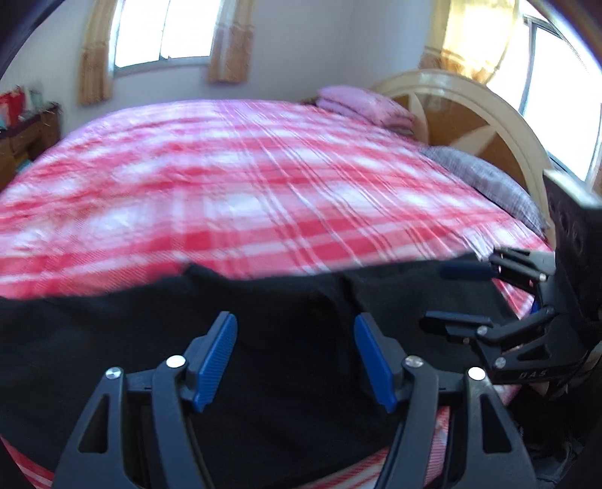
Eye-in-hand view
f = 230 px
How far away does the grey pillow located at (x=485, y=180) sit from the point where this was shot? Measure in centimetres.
It's roughly 60.8cm from the lens.

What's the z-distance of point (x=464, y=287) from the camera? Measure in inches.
I'd estimate 8.3in.

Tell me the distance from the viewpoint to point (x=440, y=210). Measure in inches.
14.9in from the camera.

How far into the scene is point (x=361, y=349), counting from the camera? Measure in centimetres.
Somewhere near 10.0cm.

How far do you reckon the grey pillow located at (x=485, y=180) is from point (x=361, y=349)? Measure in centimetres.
The distance is about 91.8cm.

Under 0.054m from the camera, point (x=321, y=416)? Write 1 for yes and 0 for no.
0

